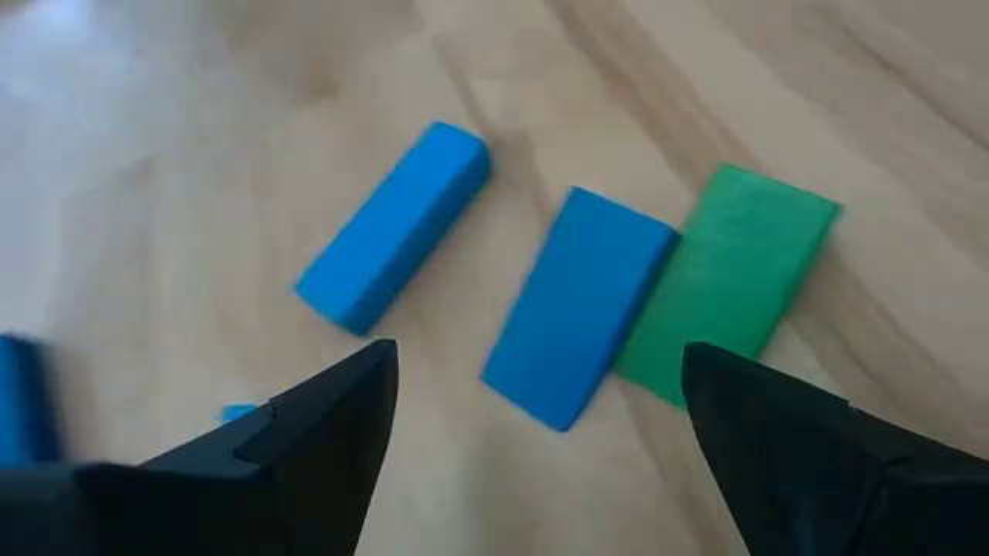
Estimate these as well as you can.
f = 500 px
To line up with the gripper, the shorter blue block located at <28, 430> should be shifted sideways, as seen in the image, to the right.
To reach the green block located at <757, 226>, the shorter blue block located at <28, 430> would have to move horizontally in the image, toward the right.
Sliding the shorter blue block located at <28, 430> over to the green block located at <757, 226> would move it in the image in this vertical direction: up.
